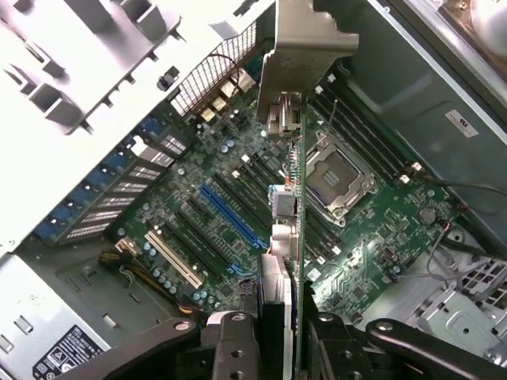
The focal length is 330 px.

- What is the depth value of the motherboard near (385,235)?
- 39.5 cm
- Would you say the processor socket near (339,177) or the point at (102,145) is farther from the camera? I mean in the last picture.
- the processor socket near (339,177)
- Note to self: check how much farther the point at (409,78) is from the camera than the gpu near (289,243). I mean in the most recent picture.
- 15.4 cm
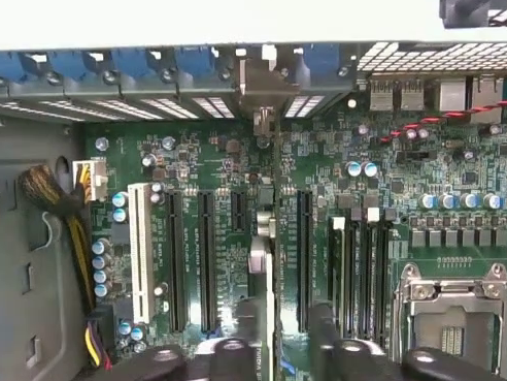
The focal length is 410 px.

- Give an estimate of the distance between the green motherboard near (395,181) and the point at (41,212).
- 20.4 cm
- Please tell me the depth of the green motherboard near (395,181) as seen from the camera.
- 25.0 cm
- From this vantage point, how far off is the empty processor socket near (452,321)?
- 25.4 cm
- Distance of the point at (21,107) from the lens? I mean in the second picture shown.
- 17.0 cm
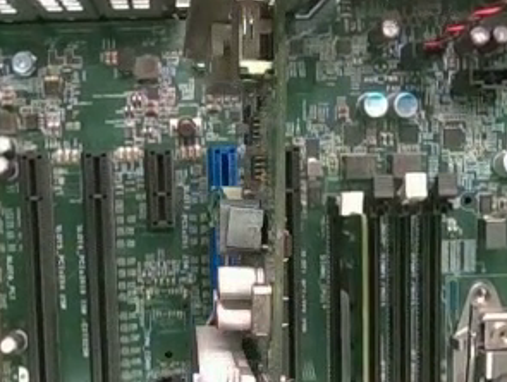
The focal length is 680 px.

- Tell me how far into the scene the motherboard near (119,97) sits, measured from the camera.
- 22.0 cm
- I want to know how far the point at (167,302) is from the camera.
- 22.4 cm
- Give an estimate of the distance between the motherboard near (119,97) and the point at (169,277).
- 6.2 cm
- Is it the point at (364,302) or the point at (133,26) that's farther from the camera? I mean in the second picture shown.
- the point at (364,302)
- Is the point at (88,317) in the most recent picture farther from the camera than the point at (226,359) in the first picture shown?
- yep
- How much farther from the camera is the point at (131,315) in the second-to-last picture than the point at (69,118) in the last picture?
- 4.0 cm
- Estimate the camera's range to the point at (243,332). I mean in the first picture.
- 9.7 cm
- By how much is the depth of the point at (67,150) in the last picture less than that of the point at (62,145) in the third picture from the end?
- 19.2 cm
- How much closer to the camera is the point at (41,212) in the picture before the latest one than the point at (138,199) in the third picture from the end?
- 17.8 cm
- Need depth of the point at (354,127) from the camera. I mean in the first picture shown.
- 39.7 cm
